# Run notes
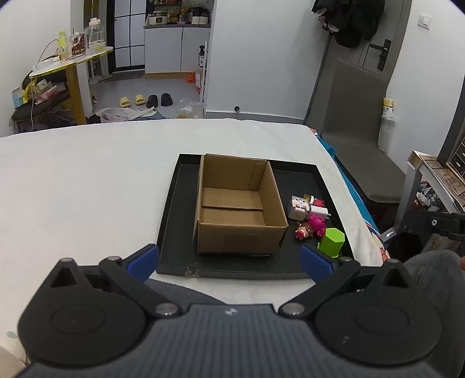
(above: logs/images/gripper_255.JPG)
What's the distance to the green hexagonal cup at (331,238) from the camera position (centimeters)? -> about 43.0 centimeters
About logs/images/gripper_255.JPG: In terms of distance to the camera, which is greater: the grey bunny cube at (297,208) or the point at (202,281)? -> the grey bunny cube at (297,208)
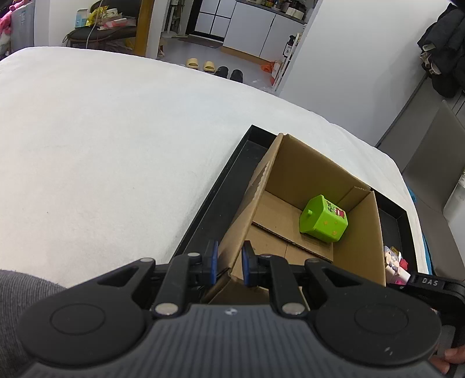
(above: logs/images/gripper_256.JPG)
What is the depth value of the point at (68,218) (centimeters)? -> about 21.5 centimeters
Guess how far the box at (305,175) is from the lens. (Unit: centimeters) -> about 29.0 centimeters
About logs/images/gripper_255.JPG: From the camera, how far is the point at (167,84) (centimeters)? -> about 243.4 centimeters
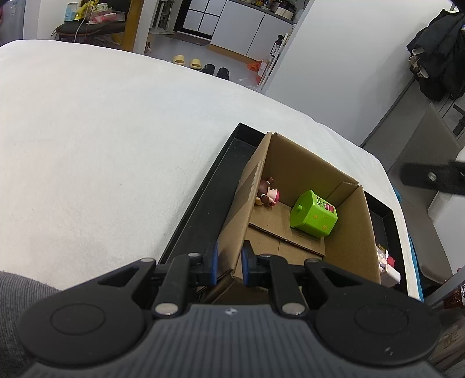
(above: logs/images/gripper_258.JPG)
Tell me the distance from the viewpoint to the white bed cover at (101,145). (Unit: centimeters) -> about 28.8 centimeters
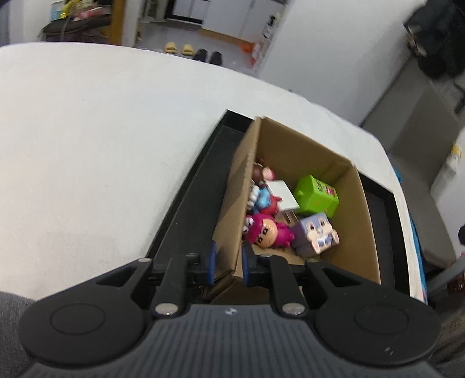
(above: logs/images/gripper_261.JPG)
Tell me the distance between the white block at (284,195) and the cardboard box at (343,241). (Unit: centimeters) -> about 10.3 centimeters
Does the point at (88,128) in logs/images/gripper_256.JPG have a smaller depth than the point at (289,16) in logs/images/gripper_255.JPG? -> yes
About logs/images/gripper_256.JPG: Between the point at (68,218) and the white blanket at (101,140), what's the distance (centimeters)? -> about 15.9 centimeters
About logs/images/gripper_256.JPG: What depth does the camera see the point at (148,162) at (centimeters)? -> about 31.1 centimeters
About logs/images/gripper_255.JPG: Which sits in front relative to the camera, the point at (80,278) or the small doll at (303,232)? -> the point at (80,278)
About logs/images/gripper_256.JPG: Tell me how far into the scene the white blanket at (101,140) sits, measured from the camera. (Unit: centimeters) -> about 31.5 centimeters
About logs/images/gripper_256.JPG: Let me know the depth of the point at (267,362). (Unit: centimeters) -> about 3.9 centimeters
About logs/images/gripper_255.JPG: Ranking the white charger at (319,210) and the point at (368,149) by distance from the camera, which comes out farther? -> the point at (368,149)
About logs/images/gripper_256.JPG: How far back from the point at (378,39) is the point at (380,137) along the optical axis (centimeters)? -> about 54.3 centimeters
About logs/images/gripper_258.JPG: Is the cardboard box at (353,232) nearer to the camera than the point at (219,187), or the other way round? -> the cardboard box at (353,232)
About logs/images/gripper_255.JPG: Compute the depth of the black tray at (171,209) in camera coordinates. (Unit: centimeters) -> about 50.2 centimeters
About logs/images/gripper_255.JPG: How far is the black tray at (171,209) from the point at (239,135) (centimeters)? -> about 41.7 centimeters
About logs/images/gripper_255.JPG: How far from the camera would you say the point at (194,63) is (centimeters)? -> about 251.9 centimeters
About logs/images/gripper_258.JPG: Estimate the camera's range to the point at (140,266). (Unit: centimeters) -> about 8.7 centimeters
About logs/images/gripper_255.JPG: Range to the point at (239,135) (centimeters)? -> about 78.6 centimeters
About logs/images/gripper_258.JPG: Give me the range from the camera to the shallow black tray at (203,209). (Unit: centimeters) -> about 28.3 centimeters
